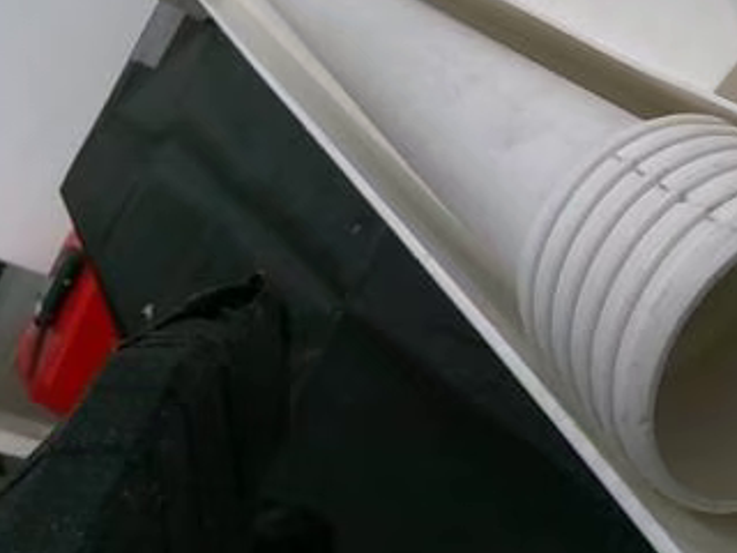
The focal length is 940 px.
Depth estimate for pixel (675, 305), please. Give it in mm. Answer: 97
Are the camera and pixel (222, 425) separated by more than 100 millimeters? (yes/no) Answer: no
I want to know how far pixel (655, 291) is from the camera. Give it in mm. Answer: 100
